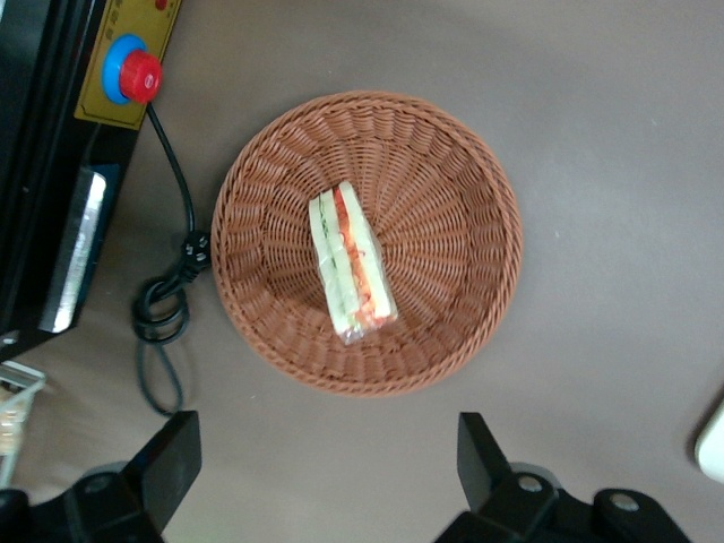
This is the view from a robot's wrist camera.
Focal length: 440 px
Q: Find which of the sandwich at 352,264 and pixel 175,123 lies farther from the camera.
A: pixel 175,123
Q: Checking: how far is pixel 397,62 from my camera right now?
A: around 42.7 cm
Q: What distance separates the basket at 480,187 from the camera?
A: around 41.0 cm
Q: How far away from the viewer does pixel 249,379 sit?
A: around 50.4 cm
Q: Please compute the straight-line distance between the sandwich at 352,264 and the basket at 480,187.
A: around 14.4 cm
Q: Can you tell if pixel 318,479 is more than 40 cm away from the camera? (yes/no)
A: yes
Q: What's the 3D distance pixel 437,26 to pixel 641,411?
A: around 47.4 cm
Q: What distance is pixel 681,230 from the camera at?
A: around 45.6 cm
